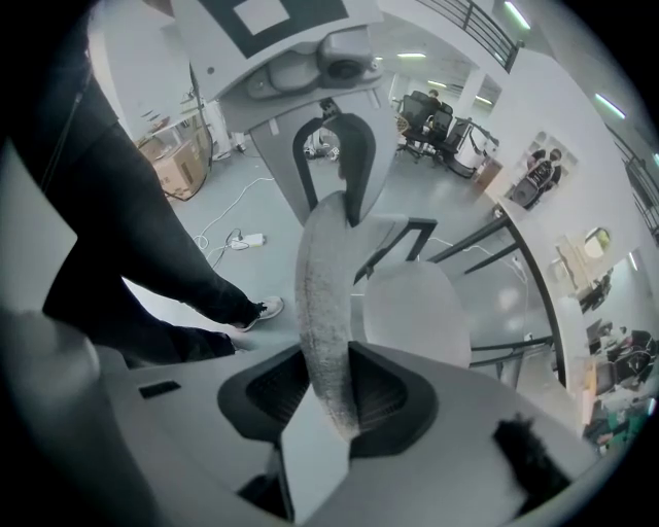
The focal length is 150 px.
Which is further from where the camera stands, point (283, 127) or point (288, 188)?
point (288, 188)

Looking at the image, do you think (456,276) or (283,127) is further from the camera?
(456,276)

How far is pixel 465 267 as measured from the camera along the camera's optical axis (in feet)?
3.705

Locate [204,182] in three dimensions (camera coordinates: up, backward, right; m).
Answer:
(0.937, -1.325, -1.458)

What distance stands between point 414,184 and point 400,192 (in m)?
0.395

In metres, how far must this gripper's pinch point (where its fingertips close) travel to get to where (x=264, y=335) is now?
0.800

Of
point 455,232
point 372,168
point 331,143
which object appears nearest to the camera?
point 372,168

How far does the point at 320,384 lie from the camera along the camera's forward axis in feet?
0.260

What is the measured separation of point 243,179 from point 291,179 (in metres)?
1.744

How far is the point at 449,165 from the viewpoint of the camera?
2294mm

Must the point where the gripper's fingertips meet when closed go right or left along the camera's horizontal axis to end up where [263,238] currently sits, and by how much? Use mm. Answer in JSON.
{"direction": "left", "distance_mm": 468}

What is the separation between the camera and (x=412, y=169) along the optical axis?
199.8 centimetres

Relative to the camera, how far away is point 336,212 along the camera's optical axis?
122 millimetres

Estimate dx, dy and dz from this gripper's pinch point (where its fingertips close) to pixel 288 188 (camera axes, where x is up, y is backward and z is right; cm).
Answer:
(11.1, -0.1, -2.6)

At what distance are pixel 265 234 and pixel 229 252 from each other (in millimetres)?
282

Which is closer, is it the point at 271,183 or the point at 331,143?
the point at 271,183

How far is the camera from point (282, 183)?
105 millimetres

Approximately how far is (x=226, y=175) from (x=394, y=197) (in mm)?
1931

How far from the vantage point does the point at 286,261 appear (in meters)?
0.951

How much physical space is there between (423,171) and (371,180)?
279.7cm

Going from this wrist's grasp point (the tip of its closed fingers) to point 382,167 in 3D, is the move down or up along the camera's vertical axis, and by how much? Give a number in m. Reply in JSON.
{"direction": "up", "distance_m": 0.129}

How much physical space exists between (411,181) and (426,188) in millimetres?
233

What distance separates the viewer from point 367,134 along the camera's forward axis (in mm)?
89

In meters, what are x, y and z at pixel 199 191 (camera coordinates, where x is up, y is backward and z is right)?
(0.776, -1.239, -1.416)

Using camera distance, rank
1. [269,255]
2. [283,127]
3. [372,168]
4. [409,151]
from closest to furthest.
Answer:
[283,127] → [372,168] → [269,255] → [409,151]

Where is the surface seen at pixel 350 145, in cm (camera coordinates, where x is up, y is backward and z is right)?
(10.5, -11.5, 1.6)

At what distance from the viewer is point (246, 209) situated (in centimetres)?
113.9
